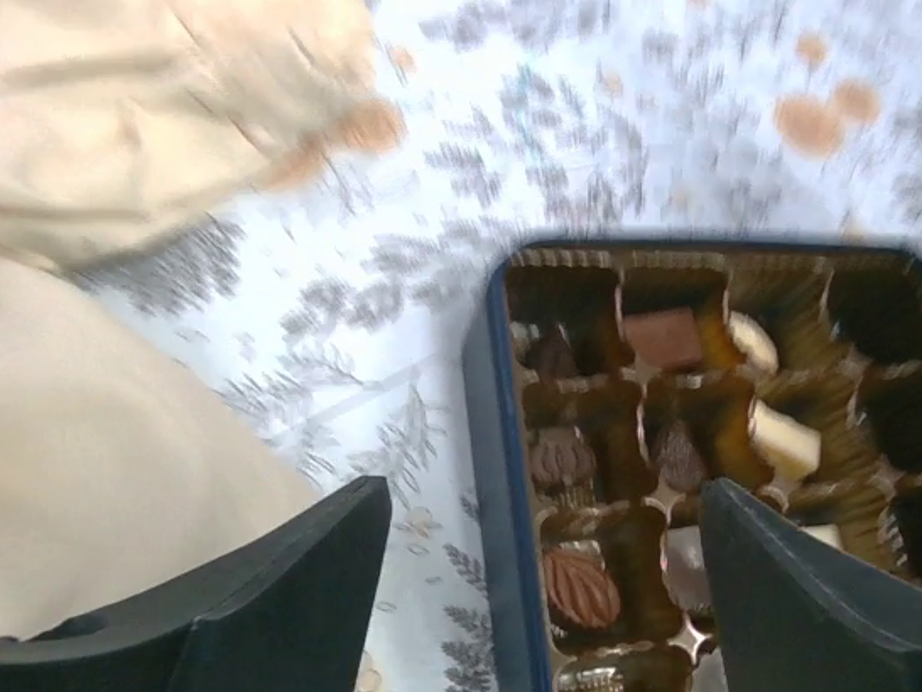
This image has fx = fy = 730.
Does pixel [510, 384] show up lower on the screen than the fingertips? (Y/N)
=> N
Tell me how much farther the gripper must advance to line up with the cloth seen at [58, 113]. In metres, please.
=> 0.144 metres
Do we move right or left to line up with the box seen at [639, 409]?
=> right
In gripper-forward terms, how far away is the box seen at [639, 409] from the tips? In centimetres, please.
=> 7.0 centimetres
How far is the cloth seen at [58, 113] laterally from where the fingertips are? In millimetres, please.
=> left: 164 millimetres
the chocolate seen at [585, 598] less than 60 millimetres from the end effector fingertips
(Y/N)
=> N
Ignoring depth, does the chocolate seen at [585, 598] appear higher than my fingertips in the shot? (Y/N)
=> N
